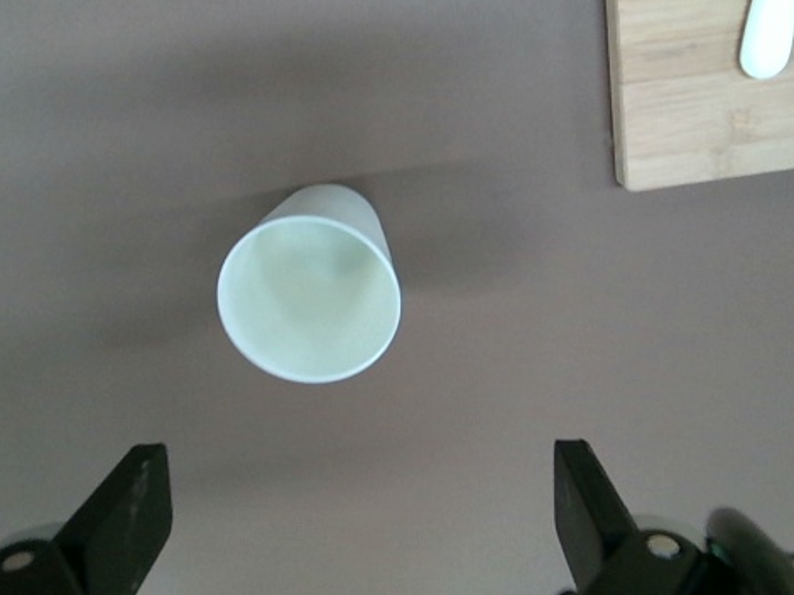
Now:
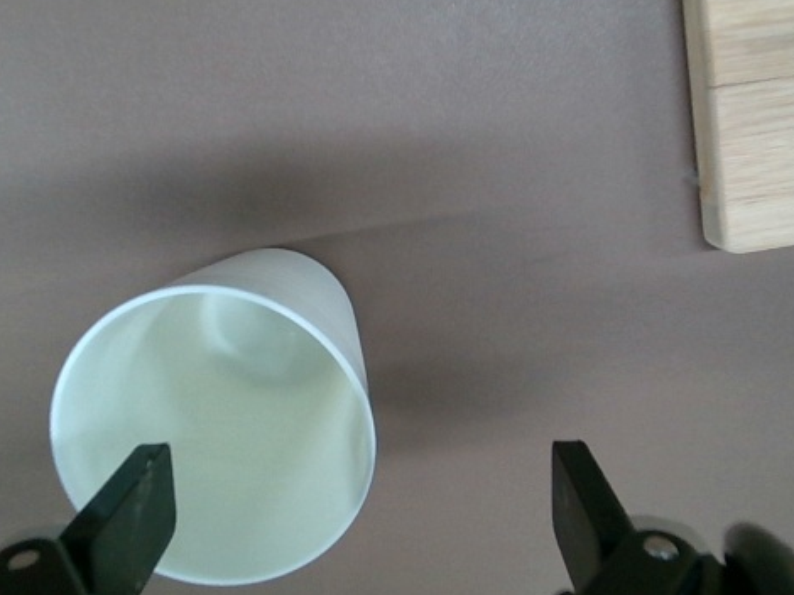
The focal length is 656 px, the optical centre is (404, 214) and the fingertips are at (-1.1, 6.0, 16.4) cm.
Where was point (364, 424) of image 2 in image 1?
[393, 291]
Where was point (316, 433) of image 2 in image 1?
[361, 299]
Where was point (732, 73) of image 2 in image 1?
[634, 74]
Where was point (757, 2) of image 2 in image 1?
[652, 27]
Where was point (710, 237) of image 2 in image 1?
[619, 178]
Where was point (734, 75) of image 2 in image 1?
[635, 75]
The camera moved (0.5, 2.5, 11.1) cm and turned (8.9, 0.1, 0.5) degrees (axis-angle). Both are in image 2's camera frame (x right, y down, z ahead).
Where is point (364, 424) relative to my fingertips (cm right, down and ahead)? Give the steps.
Same point in image 1: (393, 291)
Lens distortion: small, but the shift is too small to rely on once the turn is undone
Depth ≈ 16.2 cm
Right of the camera = (x − centre x) × depth ÷ focal length = (364 − 404) × 16.2 ÷ 656 = -1.0 cm
Down from the camera = (y − centre y) × depth ÷ focal length = (424 − 214) × 16.2 ÷ 656 = 5.2 cm
Offset = (right, down, depth) − fingertips = (-1.0, 5.2, 16.2) − (-1.1, 6.0, 16.4) = (0.1, -0.8, -0.2) cm
Is that point where the fingertips would close? yes
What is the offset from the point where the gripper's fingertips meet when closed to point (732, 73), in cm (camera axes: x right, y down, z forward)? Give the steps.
Same point in image 1: (634, 74)
Lens distortion: small
With the camera's turn undone = (634, 74) rotated by (-8.9, -0.1, -0.5) degrees = (627, 176)
Shift in x = 627 − 732 = -105 px
Pixels from centre = 627 − 404 = 223 px
Depth = (focal length × move right − pixels from centre × move ahead) ÷ shift = (656 × 0.5 − 223 × 11.1) ÷ (-105) = (328 − 2475.3) ÷ (-105) = -2147.3 ÷ (-105) = 20.5 cm
Right of the camera ≈ 10.4 cm
Down from the camera ≈ -4.4 cm
Offset = (right, down, depth) − fingertips = (10.4, -4.4, 20.5) − (-1.1, 6.0, 16.4) = (11.5, -10.4, 4.1) cm
Is that point where the fingertips would close? no
